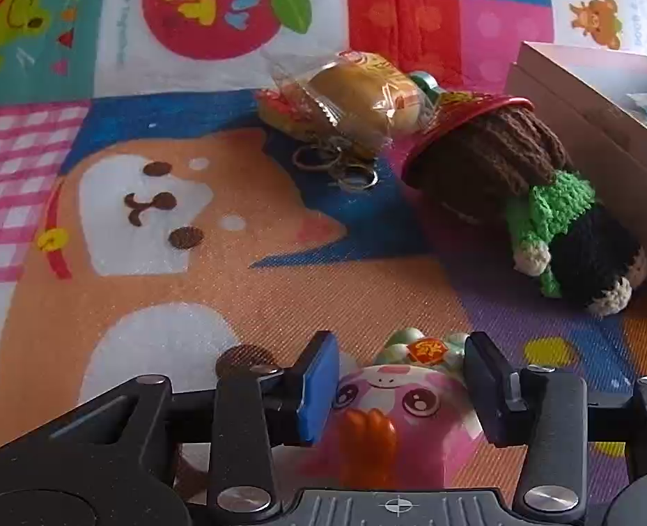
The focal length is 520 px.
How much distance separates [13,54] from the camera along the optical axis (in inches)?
13.03

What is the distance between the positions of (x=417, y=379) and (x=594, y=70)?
0.309 m

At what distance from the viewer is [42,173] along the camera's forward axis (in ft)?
0.901

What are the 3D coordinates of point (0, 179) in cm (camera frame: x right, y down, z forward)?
(-20.0, -4.6, 27.2)

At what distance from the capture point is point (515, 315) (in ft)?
0.692

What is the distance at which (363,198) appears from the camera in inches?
10.55

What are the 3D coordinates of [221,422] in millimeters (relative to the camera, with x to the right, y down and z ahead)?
(-17, 26, 83)

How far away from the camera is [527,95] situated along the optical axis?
11.77 inches

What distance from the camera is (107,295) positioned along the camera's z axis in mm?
207

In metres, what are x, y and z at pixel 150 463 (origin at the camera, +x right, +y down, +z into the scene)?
(-0.028, 0.032, 0.076)

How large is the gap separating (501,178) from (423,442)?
0.420ft

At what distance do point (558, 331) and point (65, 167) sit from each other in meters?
0.277

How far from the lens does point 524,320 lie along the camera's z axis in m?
0.208

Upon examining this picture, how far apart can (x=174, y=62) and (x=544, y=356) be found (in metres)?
0.316

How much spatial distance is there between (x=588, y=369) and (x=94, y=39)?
0.385 meters

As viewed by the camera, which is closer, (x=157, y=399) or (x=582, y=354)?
(x=157, y=399)

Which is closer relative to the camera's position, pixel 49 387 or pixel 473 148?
pixel 49 387

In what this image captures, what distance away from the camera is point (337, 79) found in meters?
0.255

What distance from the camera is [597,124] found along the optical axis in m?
0.242

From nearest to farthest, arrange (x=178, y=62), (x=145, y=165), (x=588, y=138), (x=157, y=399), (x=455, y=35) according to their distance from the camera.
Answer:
(x=157, y=399) → (x=588, y=138) → (x=145, y=165) → (x=178, y=62) → (x=455, y=35)

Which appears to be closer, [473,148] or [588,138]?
[473,148]

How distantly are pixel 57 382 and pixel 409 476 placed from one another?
0.132 metres

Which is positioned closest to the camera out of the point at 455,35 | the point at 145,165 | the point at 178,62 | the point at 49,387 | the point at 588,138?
the point at 49,387
